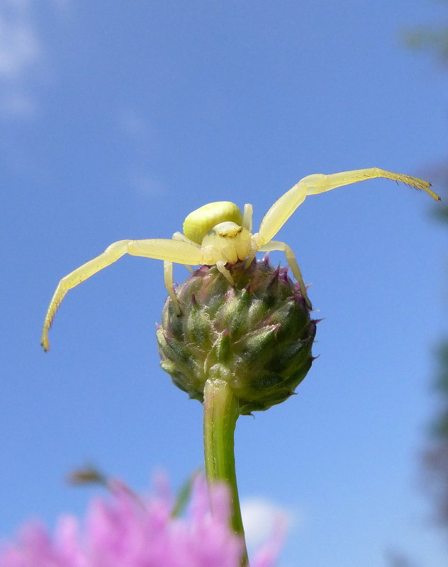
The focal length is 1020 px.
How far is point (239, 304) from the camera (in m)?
0.06
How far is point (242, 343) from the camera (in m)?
0.06
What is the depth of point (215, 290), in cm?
6.3
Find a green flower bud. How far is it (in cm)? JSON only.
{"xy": [239, 334], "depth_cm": 6.1}
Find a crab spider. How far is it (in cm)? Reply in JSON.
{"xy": [222, 236], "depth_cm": 6.7}
